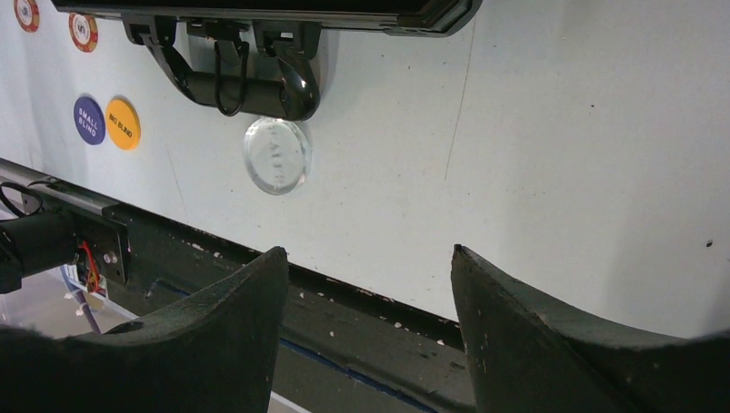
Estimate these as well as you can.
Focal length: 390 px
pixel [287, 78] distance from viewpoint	237 millimeters
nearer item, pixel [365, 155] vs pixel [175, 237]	pixel [365, 155]
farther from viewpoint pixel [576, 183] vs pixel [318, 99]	pixel [318, 99]
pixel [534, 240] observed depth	220 millimeters
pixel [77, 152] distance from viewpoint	426 millimeters
